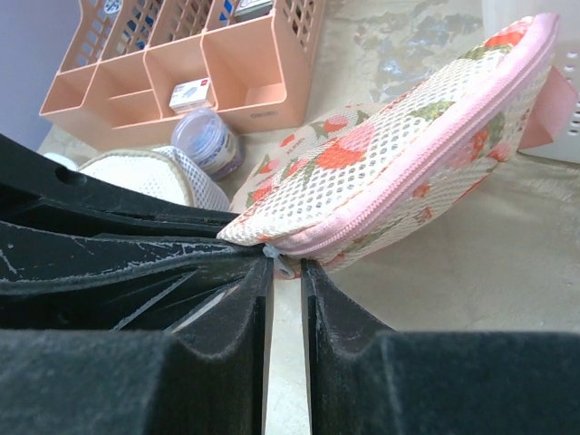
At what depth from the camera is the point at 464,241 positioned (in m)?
0.296

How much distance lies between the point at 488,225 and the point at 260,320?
25.6cm

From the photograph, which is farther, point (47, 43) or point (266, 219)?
point (47, 43)

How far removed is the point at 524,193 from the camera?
11.43 inches

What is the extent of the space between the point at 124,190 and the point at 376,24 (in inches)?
14.82

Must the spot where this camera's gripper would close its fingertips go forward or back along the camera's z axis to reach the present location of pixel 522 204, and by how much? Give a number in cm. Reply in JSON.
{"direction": "forward", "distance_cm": 13.9}

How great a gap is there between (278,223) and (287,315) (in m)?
0.227

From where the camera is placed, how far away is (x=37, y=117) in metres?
0.653

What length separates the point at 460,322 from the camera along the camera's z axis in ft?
0.908

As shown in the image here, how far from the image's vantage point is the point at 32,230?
0.104m

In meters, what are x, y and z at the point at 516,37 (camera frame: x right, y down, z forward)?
(0.067, -0.053, 0.115)

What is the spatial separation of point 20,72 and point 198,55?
39.2 centimetres

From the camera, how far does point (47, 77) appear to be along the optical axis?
65.1 cm

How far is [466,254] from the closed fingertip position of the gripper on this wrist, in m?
0.196

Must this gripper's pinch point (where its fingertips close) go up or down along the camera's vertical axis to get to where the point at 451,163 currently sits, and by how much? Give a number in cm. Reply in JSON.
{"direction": "up", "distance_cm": 3.3}

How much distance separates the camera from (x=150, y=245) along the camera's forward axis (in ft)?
0.416

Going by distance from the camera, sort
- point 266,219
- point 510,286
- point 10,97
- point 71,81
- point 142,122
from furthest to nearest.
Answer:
point 10,97
point 71,81
point 142,122
point 510,286
point 266,219

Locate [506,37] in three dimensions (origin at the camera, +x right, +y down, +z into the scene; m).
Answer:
(0.065, -0.054, 0.118)

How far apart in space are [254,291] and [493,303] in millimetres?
230

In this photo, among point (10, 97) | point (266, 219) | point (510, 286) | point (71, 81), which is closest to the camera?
point (266, 219)

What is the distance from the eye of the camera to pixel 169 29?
459 millimetres

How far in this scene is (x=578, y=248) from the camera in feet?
0.860

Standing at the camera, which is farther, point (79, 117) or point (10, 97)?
point (10, 97)

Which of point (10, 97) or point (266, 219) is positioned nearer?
point (266, 219)

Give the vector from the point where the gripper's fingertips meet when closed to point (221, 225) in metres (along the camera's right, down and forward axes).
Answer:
(-0.025, -0.015, 0.002)

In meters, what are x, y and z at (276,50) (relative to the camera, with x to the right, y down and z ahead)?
(-0.012, -0.153, 0.360)

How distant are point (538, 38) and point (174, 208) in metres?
0.127
